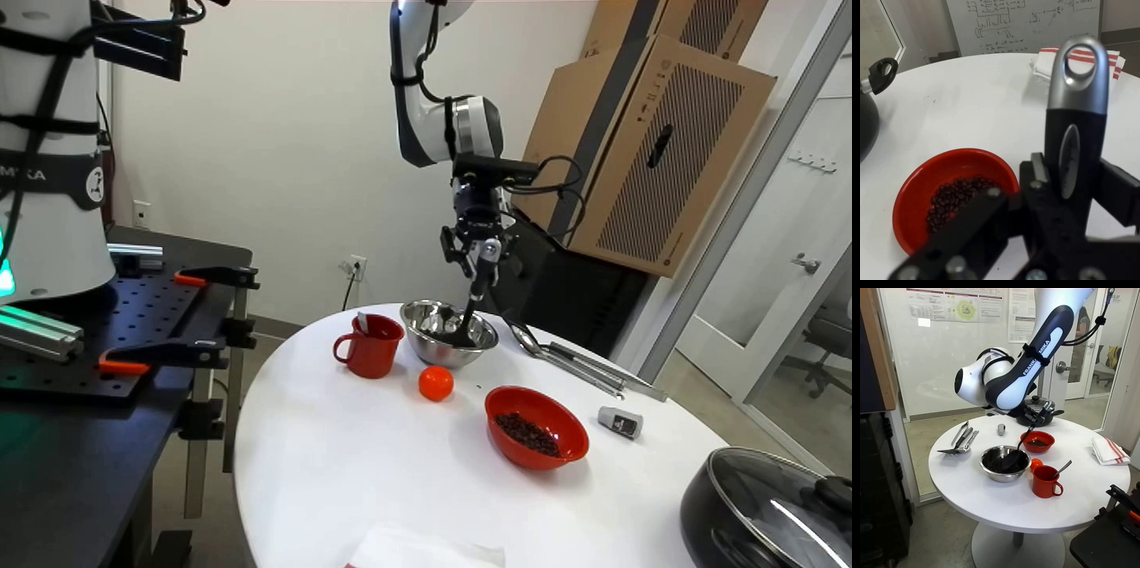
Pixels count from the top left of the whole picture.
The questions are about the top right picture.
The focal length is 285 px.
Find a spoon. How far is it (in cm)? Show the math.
Location: (1076, 136)
Endpoints: (1045, 128), (1104, 133)
Span in pixels = sqrt((1104 - 1045)^2 + (133 - 128)^2) = 59 px
Physical span ≈ 3.0 cm
Distance from the camera = focal length * physical span / span in pixels = 285 * 3.0 / 59 = 14.5 cm
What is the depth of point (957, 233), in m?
0.096
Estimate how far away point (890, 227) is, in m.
0.417
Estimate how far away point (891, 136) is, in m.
0.542
